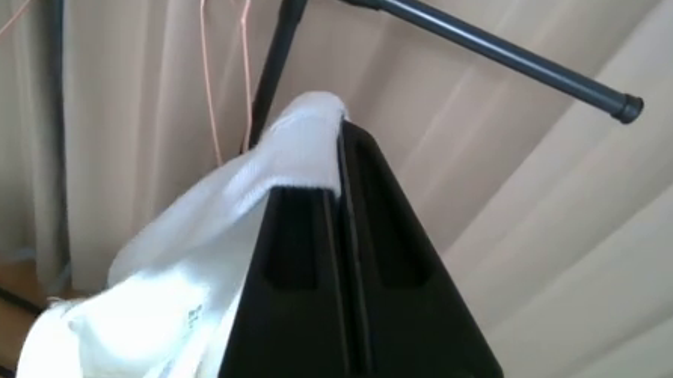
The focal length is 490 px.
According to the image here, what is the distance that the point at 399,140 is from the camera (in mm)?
758

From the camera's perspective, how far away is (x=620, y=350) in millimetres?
971

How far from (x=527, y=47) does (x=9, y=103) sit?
0.987 metres

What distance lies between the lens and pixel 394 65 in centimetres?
70.8

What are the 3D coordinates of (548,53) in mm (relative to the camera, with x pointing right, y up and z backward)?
(258, 167, -621)

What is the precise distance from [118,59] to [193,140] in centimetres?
19.6

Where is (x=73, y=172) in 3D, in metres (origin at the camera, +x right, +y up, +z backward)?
(-0.544, 0.033, -0.970)

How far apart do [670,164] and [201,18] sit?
0.653 meters

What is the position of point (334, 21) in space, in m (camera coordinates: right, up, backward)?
(-0.004, 0.223, -0.646)

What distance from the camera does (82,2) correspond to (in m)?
0.709

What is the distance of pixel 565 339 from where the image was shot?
3.268 ft

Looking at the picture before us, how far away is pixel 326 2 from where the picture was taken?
618 mm

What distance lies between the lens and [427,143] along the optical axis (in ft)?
2.450

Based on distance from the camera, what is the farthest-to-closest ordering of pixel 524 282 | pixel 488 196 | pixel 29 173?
1. pixel 29 173
2. pixel 524 282
3. pixel 488 196

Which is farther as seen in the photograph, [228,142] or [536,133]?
[228,142]

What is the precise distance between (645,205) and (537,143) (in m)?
0.180

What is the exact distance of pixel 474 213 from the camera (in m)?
0.808

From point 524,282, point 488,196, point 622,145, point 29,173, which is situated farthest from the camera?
point 29,173

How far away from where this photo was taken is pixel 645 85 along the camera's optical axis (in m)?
0.596

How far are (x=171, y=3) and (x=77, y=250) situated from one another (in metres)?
0.777

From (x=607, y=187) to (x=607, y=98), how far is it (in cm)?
34.8

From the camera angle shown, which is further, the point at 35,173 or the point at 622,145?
the point at 35,173

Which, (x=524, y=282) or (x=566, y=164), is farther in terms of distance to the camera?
(x=524, y=282)
